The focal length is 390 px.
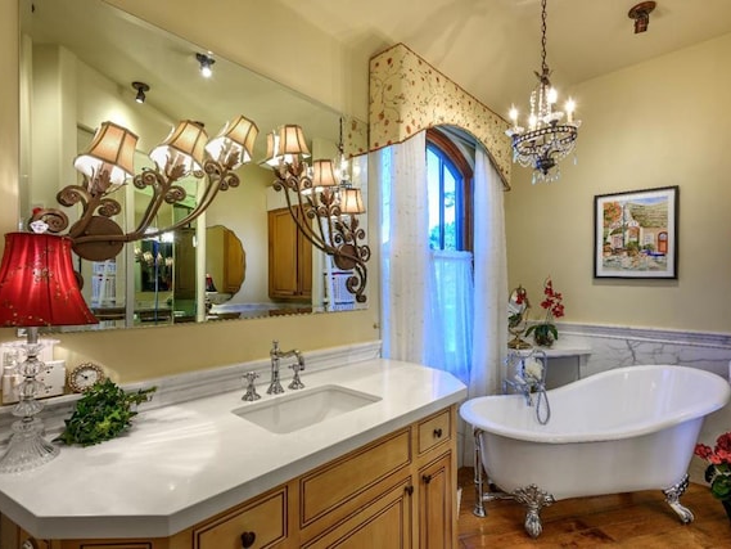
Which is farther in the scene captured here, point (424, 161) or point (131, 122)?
point (424, 161)

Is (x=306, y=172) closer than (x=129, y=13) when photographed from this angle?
No

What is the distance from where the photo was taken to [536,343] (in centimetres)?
315

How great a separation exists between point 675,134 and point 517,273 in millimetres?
1498

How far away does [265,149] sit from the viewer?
66.3 inches

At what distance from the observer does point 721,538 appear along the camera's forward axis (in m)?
2.15

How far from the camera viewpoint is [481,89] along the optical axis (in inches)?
110

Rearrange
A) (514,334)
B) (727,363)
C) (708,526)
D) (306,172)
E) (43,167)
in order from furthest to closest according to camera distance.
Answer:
(514,334) > (727,363) > (708,526) > (306,172) > (43,167)

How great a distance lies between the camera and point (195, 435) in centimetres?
110

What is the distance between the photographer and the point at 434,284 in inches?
107

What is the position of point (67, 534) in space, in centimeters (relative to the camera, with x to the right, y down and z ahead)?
(-56, 49, 71)

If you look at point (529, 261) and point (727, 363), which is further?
point (529, 261)

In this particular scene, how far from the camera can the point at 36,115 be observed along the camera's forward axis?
3.58 ft

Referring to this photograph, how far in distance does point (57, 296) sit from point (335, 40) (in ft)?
5.95

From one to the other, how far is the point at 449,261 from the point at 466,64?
52.0 inches

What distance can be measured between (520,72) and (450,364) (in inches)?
87.5

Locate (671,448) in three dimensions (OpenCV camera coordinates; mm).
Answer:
(1662, 946, 2165)

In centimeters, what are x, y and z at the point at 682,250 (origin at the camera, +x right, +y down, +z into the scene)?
(226, -17, 283)

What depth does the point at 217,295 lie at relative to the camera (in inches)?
61.1

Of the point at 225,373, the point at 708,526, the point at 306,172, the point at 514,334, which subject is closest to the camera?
the point at 225,373

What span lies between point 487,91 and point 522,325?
1.98 m

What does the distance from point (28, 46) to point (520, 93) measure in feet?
10.1

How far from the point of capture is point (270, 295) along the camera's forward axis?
5.75 ft
